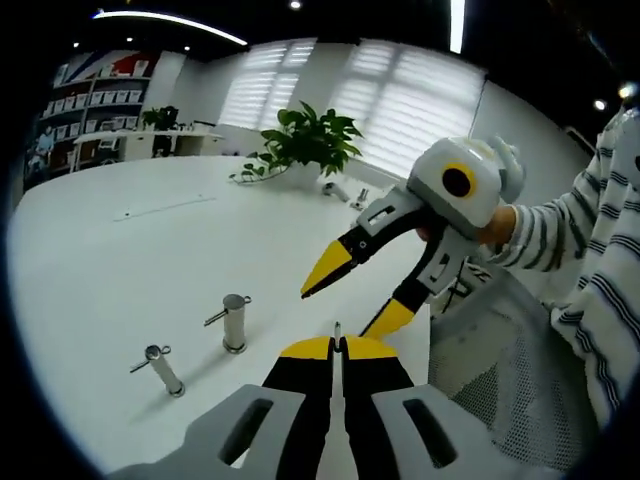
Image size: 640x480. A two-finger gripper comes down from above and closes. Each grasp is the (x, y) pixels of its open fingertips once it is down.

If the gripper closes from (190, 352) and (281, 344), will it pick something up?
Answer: No

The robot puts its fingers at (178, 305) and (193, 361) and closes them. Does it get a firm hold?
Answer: No

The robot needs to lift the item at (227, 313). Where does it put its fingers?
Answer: [[221, 301], [247, 350]]

